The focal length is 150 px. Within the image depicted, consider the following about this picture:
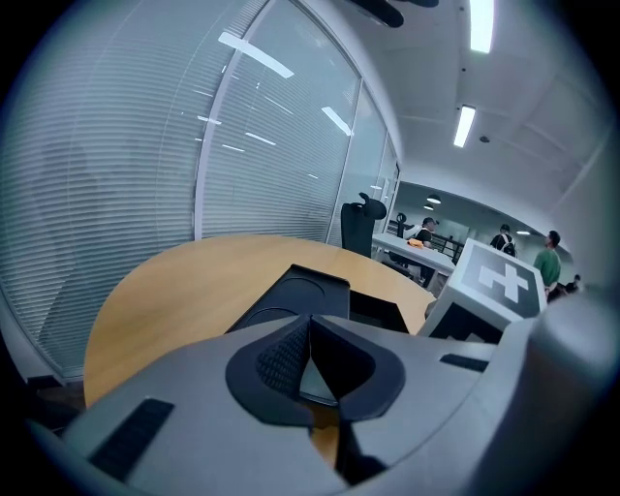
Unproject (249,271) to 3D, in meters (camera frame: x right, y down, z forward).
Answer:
(-0.163, 0.068, 0.385)

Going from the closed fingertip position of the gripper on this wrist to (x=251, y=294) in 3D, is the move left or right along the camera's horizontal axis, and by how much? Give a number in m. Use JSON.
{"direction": "left", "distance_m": 0.133}

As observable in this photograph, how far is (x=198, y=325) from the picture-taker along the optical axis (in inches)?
7.37

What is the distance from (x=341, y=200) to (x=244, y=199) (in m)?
0.93

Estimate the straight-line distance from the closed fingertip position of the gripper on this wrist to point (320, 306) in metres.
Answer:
0.11

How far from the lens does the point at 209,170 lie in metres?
0.47

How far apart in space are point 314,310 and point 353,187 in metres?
1.47

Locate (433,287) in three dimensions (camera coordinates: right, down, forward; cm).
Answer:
(238.1, 77.0, 226.0)

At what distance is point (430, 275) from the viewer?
1.88 m

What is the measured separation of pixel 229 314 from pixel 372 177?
6.933 feet

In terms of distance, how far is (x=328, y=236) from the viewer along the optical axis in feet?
4.47

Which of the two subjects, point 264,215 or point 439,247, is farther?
point 439,247

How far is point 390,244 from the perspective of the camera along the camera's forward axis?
132.2 centimetres

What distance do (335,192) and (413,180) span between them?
3399 mm

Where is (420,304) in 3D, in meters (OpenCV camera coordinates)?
(0.354, 0.182, 0.380)

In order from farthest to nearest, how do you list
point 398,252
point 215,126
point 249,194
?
point 398,252 > point 249,194 > point 215,126

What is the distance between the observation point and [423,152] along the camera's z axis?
8.981 ft

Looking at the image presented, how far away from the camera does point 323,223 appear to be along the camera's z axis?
48.17 inches

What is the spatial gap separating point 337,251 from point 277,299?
0.58 meters

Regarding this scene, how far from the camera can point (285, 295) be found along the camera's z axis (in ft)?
0.71

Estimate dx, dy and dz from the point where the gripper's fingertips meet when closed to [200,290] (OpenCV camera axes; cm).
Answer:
(-23.8, 3.8, 15.3)

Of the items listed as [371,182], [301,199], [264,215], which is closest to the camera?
[264,215]

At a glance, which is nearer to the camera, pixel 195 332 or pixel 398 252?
pixel 195 332

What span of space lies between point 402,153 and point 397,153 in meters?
0.65

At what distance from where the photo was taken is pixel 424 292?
471 millimetres

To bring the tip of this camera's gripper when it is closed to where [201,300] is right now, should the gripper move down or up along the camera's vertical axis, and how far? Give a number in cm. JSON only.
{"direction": "down", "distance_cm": 5.1}

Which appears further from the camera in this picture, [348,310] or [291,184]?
[291,184]
